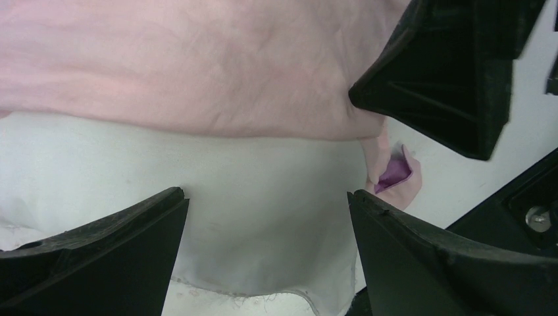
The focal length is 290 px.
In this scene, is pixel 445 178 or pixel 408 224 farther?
pixel 445 178

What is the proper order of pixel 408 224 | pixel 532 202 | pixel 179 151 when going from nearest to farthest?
pixel 408 224, pixel 179 151, pixel 532 202

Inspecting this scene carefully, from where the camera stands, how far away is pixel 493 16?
0.256 ft

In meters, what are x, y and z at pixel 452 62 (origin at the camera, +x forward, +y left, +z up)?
(0.104, -0.065, 0.037)

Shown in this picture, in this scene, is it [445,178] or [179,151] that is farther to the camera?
[445,178]

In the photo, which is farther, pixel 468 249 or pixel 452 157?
pixel 452 157

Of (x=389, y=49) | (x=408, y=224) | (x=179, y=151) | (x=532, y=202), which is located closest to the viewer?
(x=408, y=224)

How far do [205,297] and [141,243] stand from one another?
10.18 inches

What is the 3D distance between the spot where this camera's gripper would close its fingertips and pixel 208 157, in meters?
0.041

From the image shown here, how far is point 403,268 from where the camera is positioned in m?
0.087

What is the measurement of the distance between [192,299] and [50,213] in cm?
20.5

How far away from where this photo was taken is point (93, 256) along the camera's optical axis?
0.075 metres

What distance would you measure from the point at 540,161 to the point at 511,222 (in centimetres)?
8.0

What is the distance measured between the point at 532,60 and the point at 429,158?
0.554ft

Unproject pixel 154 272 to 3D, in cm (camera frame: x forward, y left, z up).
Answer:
(11.3, 4.9, -4.4)

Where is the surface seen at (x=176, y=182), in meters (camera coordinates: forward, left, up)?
(0.162, 0.058, -0.012)

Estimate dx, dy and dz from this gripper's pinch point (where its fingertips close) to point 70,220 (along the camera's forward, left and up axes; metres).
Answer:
(0.017, 0.117, -0.018)

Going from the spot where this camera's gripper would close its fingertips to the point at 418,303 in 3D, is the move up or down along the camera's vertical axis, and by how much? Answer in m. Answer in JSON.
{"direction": "down", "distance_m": 0.022}

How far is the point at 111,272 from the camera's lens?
0.275 feet

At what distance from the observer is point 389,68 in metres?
0.125

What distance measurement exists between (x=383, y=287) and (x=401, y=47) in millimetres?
92

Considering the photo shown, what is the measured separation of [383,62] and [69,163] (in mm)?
178

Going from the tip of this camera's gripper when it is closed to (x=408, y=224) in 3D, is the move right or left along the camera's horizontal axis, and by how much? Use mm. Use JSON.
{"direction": "right", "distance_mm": 49}

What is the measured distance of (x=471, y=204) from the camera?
32.9 cm

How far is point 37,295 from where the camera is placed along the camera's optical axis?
5.9 centimetres

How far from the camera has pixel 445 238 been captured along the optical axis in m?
0.082

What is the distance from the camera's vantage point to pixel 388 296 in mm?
99
